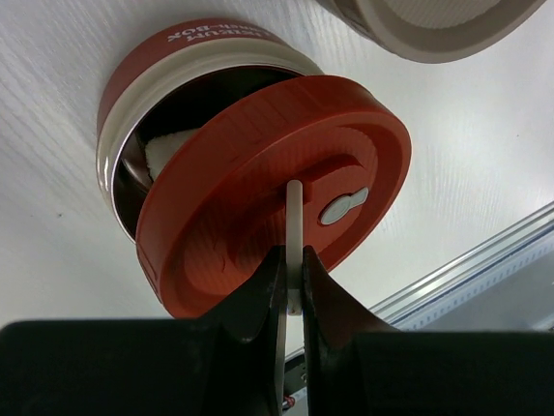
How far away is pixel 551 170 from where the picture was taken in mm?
390

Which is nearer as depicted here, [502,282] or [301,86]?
[301,86]

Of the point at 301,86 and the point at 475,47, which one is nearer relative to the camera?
the point at 301,86

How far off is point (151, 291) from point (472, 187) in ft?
0.976

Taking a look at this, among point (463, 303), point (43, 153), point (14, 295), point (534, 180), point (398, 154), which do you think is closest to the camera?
point (398, 154)

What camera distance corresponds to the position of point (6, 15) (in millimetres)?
145

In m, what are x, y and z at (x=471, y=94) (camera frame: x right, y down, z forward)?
(0.142, -0.083, 0.269)

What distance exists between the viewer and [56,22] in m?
0.152

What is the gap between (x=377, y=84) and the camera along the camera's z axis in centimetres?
23.2

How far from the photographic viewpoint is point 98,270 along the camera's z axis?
24.3cm

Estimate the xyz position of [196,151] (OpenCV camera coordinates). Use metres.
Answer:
(-0.023, -0.016, 0.110)

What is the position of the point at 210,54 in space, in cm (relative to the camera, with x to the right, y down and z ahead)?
(-2.4, -5.5, 13.6)

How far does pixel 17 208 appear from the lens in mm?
196

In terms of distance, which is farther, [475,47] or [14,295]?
[14,295]

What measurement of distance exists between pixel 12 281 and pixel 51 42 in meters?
0.144

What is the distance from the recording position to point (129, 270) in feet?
0.831

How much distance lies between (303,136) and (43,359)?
0.090 metres

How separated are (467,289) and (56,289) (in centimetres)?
48.0

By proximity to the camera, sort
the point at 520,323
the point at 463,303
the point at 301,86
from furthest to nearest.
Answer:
the point at 520,323, the point at 463,303, the point at 301,86

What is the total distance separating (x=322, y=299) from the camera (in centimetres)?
9.0

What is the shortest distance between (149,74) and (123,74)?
0.025 metres

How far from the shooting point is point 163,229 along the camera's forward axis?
0.367 ft

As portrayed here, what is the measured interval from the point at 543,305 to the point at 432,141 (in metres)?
0.633
